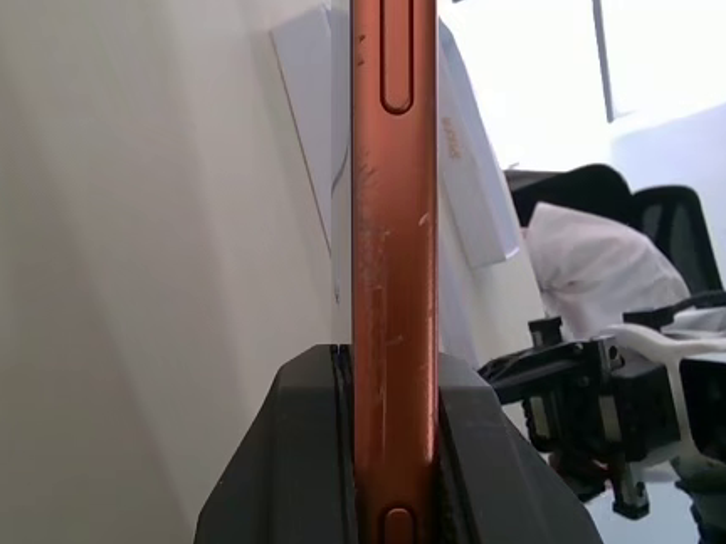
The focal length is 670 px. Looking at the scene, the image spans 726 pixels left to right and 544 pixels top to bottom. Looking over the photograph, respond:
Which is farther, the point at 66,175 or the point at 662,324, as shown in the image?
the point at 662,324

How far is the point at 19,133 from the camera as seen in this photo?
0.130m

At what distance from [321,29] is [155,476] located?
19.6 centimetres

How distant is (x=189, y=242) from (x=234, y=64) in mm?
87

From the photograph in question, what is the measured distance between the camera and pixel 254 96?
0.239m

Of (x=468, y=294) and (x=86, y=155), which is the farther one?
(x=468, y=294)

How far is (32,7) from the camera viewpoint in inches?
5.71

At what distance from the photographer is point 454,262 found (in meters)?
0.455

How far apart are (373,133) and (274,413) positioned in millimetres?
32

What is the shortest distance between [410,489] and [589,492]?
249 mm

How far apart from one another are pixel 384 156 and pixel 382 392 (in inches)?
0.93

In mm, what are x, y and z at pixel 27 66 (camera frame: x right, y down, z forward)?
(-72, -44, 138)

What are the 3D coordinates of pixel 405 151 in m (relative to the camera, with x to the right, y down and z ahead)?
(0.004, -0.012, 0.069)

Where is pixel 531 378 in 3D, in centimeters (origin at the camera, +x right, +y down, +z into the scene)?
(7.3, 4.7, 29.4)

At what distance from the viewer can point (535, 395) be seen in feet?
0.979

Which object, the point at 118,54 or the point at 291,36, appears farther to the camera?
the point at 291,36

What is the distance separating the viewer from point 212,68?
0.710ft

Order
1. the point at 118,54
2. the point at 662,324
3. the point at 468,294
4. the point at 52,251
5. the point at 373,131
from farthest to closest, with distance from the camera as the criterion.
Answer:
the point at 468,294 → the point at 662,324 → the point at 118,54 → the point at 52,251 → the point at 373,131

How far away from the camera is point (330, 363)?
0.269ft

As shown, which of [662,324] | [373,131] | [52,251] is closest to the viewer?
[373,131]

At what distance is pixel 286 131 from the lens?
256 mm

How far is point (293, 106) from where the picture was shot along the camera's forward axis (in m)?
0.267

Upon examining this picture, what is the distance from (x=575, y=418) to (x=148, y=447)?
0.681 ft
